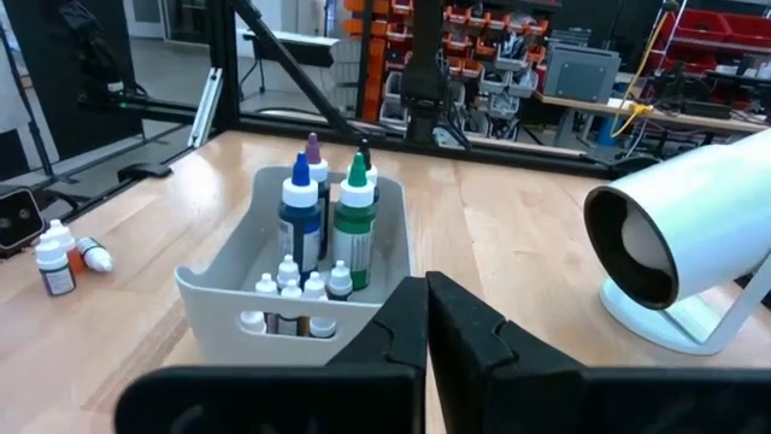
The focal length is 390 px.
Would it be wrong to say the small white bottle at <54, 269> is in the left half of the picture?
1: no
2: yes
1
Tap the small white bottle at <54, 269> on its right side, camera view. Does the small white bottle at <54, 269> end up farther or closer, relative to the white-capped bottle at <293, 323>?
1: closer
2: farther
2
